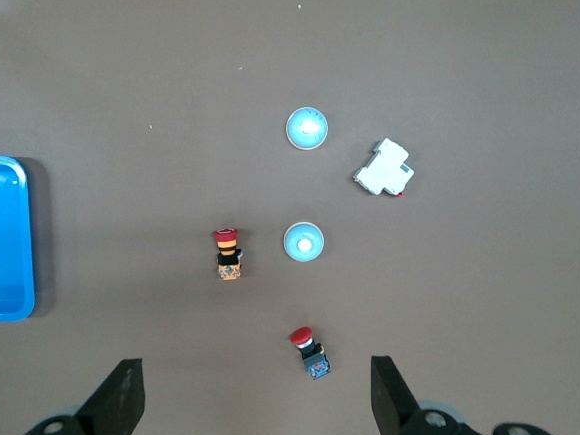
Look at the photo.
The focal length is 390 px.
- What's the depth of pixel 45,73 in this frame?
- 59.4 centimeters
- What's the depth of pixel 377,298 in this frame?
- 63.9 centimeters
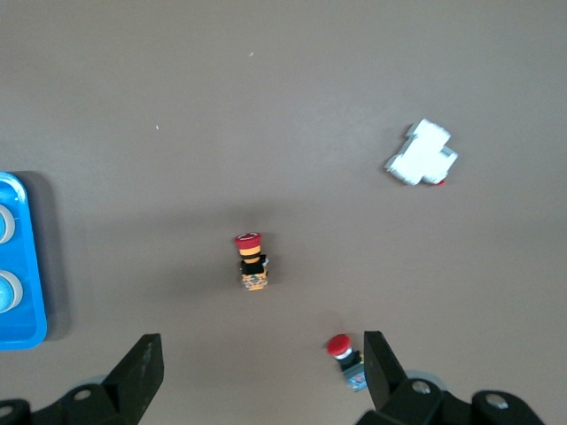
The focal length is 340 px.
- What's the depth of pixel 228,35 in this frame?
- 46.6 centimeters
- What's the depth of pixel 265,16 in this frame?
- 46.1 centimeters
